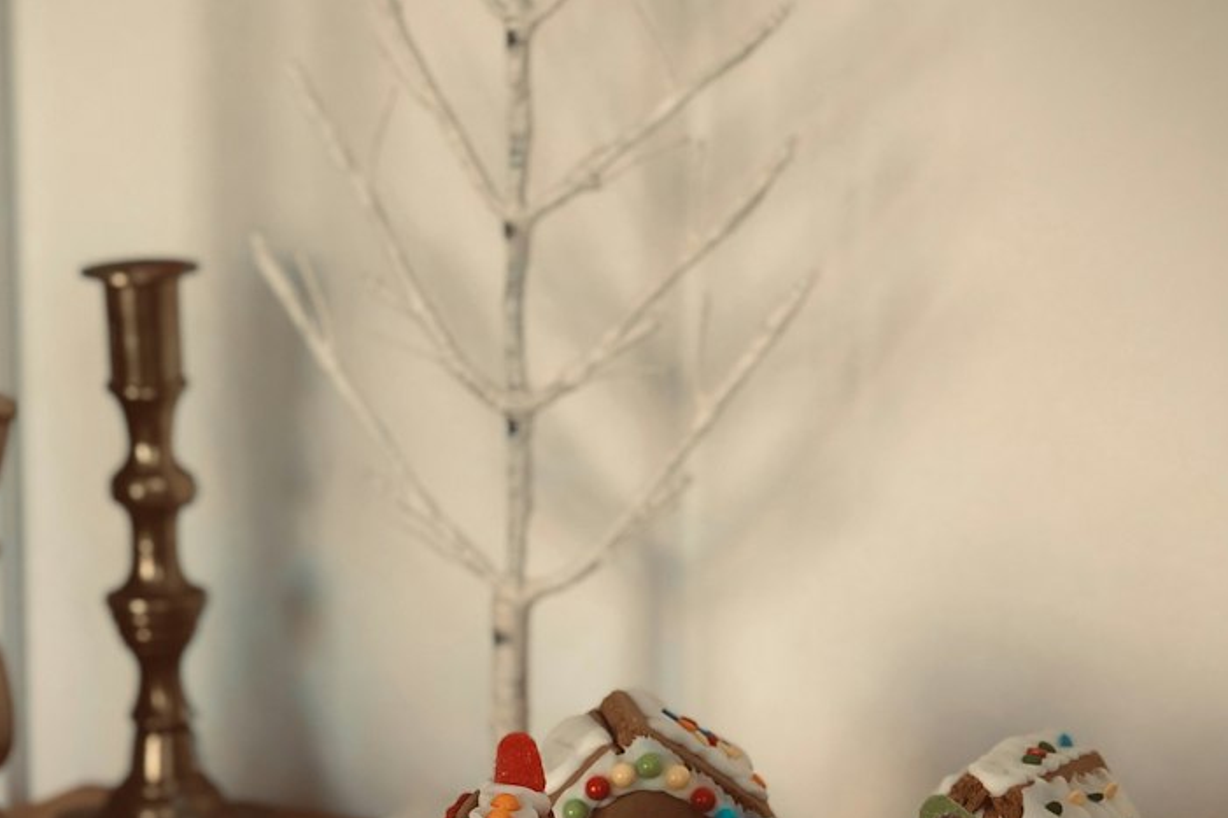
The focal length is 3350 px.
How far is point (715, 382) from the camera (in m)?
1.10
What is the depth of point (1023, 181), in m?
1.05
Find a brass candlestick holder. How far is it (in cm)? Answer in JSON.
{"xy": [155, 629], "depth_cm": 111.8}
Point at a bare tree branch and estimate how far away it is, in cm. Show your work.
Pixel: (396, 251)
Endpoints: (293, 69), (498, 414)
Apparent span = √((498 - 293)² + (414 - 69)²) = 401 px
Physical span ≈ 12.7 cm
Depth = focal length × physical span / apparent span = 3350 × 12.7 / 401 = 106.1 cm
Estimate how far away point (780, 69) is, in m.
1.07
